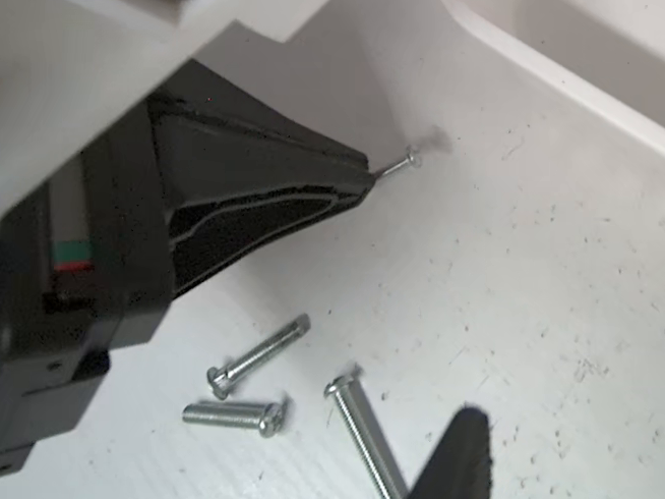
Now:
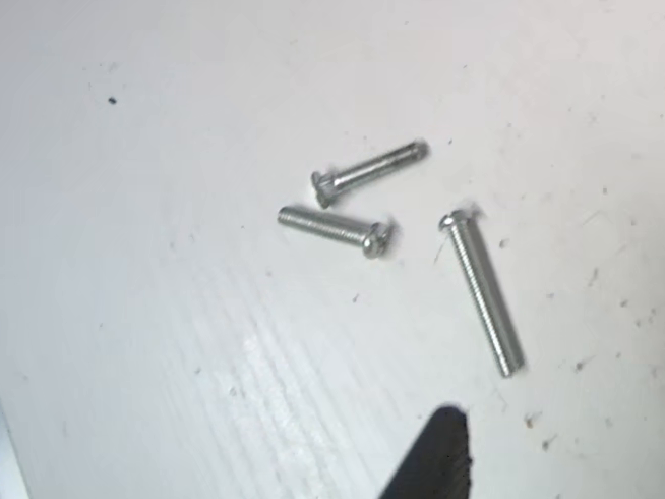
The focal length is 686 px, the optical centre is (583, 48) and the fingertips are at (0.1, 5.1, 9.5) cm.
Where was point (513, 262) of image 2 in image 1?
[393, 411]
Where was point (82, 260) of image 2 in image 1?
[9, 494]
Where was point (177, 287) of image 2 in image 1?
out of view
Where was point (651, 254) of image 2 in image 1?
[510, 377]
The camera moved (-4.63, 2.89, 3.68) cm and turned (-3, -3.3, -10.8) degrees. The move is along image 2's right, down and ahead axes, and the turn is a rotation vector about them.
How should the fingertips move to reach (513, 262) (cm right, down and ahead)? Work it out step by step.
Match in image 1: (393, 411)
Lens distortion: small
Without the rotation = (393, 411) rotated by (3, 3.3, 10.8) degrees = (380, 325)
Disparity in x = 380 - 513 = -133 px
Pixels from centre = 380 - 583 = -203 px
Depth = (focal length · move right - pixels from centre · move ahead) / disparity = (686 · (-4.63) - (-203) · 3.68) / (-133) = (-3176.18 - (-747.04)) / (-133) = -2429.14 / (-133) = 18.3 cm
Right of the camera ≈ -1.9 cm
Down from the camera ≈ 5.3 cm
Offset = (right, down, depth) - fingertips = (-1.9, 5.3, 18.3) - (0.1, 5.1, 9.5) = (-2.0, 0.2, 8.8) cm
Would the fingertips close on that exact spot? no
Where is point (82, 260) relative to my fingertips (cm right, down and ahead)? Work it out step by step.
Match in image 1: (9, 494)
Lens distortion: small, but non-square pixels can throw off triangulation
Depth ≈ 20.6 cm
Right of the camera ≈ -15.1 cm
Down from the camera ≈ 5.9 cm
Offset = (right, down, depth) - fingertips = (-15.1, 5.9, 20.6) - (0.1, 5.1, 9.5) = (-15.2, 0.8, 11.1) cm
Would the fingertips close on that exact spot? no
